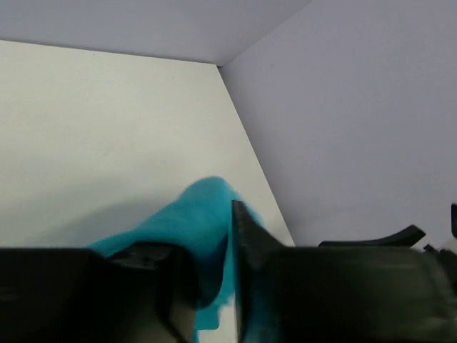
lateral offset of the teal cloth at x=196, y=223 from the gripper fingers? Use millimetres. Left 9 mm
